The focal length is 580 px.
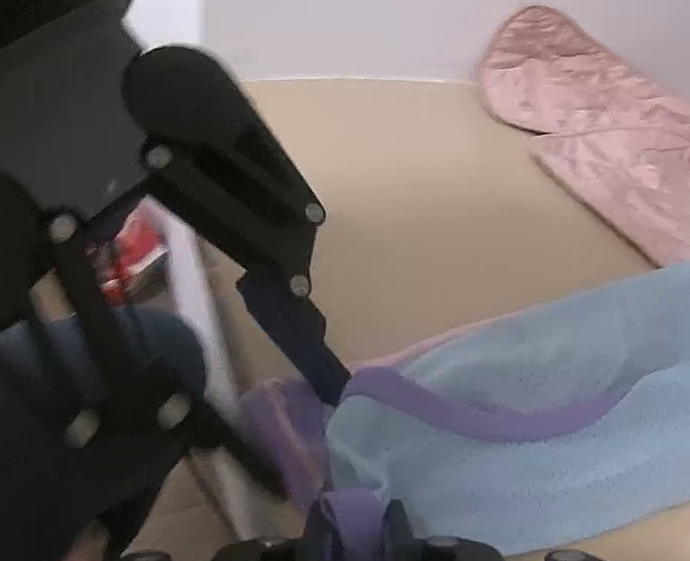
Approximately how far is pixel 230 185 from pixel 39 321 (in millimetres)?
79

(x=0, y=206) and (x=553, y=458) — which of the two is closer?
(x=0, y=206)

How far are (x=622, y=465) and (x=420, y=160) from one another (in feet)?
0.949

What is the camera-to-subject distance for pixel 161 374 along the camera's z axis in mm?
161

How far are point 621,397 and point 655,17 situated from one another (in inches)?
27.14

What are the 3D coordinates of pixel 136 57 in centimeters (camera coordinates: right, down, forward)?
(-6.8, -7.6, 17.5)

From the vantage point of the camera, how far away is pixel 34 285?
6.12 inches

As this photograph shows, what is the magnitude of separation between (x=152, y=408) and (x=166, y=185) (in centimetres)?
7.0

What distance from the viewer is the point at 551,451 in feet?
0.652

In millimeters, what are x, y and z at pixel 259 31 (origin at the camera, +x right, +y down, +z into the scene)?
(-85, -253, 542)

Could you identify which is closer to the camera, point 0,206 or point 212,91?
point 0,206

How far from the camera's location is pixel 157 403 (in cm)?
15.9

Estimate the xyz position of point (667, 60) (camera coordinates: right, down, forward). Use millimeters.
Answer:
(462, -343, 718)

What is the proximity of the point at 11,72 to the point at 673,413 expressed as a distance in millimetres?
274

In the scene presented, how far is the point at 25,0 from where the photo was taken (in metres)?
0.125

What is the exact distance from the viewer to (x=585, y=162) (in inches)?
17.71

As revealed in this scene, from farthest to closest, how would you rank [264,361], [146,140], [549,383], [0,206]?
[264,361]
[549,383]
[146,140]
[0,206]

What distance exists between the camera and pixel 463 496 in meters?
0.177

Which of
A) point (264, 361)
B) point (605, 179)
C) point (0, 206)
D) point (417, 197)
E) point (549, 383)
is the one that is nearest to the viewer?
point (0, 206)

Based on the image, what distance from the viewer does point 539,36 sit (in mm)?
624

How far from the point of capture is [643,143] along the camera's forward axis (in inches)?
19.14

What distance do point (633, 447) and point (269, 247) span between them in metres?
0.158

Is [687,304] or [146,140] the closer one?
[146,140]
